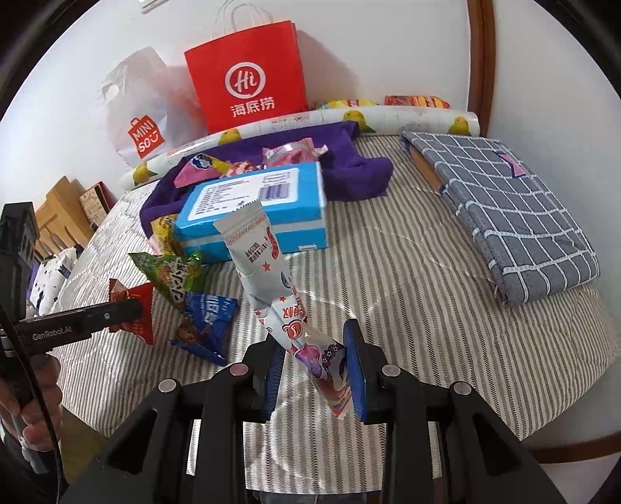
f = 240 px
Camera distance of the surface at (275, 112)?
Looks like 42.5 centimeters.
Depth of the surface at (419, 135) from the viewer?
34.0 centimeters from the camera.
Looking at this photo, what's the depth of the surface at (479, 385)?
13.6 centimeters from the camera.
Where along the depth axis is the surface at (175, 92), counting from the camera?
The surface at (175, 92) sits about 36.5 centimeters away.
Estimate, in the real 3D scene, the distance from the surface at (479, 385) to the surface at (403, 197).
Straight line: 23.5 centimeters.
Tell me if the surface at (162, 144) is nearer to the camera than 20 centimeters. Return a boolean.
False
